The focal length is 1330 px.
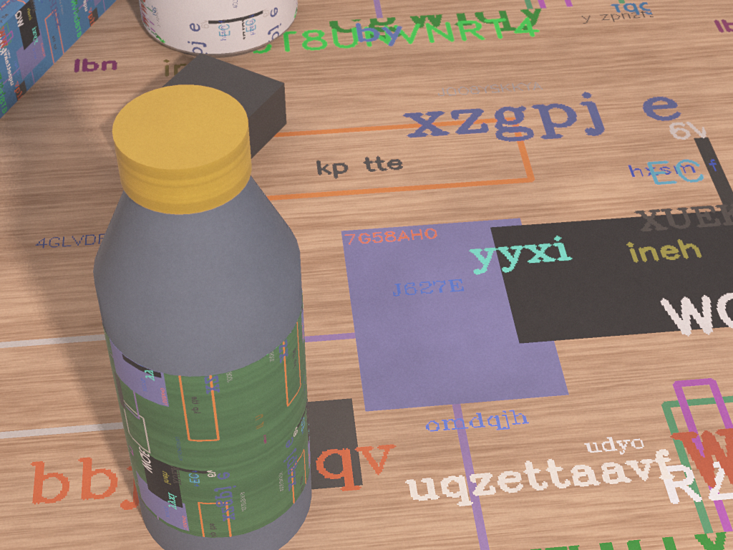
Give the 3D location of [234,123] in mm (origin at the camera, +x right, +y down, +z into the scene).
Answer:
(-29, -34, 296)

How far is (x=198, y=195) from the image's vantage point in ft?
0.95

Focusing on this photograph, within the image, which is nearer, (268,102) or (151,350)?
(151,350)

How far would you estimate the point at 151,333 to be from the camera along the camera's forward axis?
0.31 metres

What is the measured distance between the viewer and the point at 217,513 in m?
0.36

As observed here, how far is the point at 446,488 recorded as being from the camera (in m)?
0.39

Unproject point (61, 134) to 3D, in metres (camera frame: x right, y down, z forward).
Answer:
(-0.117, -0.054, 0.512)

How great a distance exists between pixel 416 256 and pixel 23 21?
182mm

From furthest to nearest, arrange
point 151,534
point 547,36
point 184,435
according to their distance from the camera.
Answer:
point 547,36, point 151,534, point 184,435

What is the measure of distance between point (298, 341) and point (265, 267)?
0.03 meters

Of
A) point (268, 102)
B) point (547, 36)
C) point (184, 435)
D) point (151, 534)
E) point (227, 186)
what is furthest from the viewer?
point (547, 36)

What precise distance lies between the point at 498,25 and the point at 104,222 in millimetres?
194

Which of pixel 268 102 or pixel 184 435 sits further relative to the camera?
pixel 268 102

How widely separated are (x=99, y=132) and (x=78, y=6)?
68 mm

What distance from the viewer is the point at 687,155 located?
503 millimetres

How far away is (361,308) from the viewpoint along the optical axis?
447 mm

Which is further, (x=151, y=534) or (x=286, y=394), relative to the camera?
(x=151, y=534)

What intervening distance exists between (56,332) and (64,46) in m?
0.16

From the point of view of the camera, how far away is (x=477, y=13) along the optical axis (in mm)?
570

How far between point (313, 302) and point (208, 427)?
0.403 ft

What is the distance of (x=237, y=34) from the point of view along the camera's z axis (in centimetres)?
53.6

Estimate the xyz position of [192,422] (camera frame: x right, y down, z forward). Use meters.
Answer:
(-0.043, 0.036, 0.329)

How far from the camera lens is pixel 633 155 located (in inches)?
19.81
